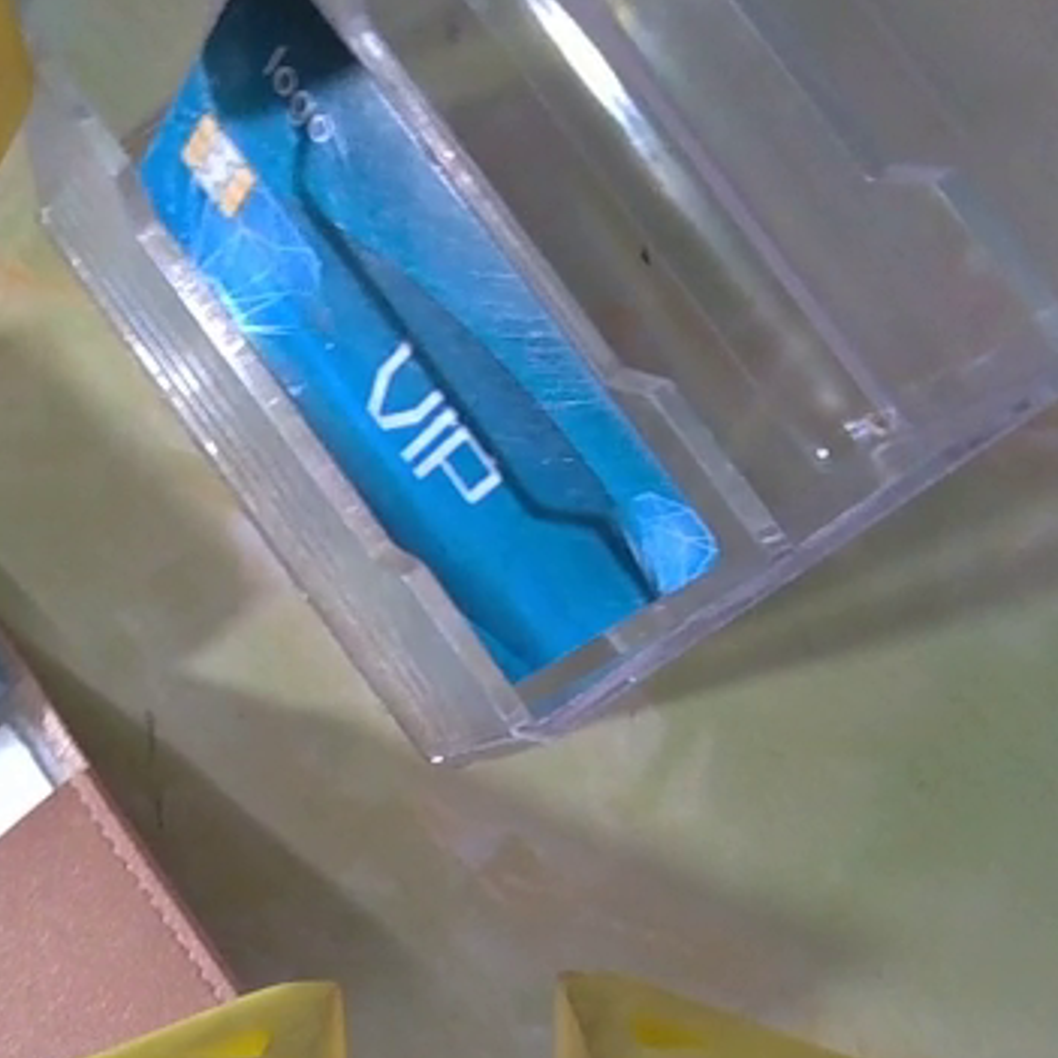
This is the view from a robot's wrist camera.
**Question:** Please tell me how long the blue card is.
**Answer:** 0.083 m

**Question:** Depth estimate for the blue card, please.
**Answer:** 0.140 m

